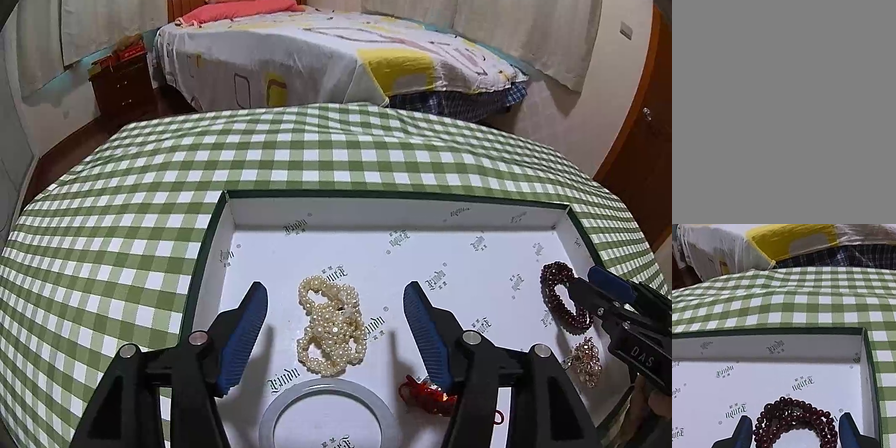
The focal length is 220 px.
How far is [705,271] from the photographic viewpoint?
0.983 meters

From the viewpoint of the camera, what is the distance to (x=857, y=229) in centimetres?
50.2

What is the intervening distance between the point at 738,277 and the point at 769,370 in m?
0.260

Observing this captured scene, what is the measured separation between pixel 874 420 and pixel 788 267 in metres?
0.409

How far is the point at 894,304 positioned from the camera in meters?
0.230

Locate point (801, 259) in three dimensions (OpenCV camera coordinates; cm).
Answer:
(3.8, -17.6, 47.2)

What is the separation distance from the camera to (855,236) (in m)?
0.503

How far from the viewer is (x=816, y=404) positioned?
15.4 cm

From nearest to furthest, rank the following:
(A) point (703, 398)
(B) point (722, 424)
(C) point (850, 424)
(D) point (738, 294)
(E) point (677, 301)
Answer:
(C) point (850, 424) → (B) point (722, 424) → (A) point (703, 398) → (D) point (738, 294) → (E) point (677, 301)

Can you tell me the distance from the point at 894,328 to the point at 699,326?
9.47 inches

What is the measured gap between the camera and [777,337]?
0.183 meters

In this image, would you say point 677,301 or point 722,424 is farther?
point 677,301

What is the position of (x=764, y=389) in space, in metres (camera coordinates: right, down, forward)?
(-0.016, 0.044, 0.173)

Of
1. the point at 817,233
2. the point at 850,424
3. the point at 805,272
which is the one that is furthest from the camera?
the point at 817,233

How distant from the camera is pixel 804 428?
0.458ft

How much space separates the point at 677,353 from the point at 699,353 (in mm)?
33

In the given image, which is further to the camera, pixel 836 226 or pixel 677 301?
pixel 836 226

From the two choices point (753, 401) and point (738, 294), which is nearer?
point (753, 401)

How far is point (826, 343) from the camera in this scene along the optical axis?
0.576 feet

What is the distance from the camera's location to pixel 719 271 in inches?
27.30

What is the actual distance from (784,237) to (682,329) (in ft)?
0.961

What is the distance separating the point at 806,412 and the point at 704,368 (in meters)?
0.119

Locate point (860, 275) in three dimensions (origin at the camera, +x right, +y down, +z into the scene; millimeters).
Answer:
(136, -112, 361)
